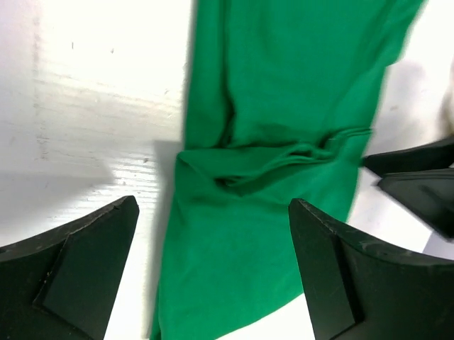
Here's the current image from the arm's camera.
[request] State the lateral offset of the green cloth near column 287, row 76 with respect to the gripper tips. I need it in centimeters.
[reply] 5.3 cm to the right
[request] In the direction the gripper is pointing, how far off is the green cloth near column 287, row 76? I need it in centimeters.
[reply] 10.2 cm
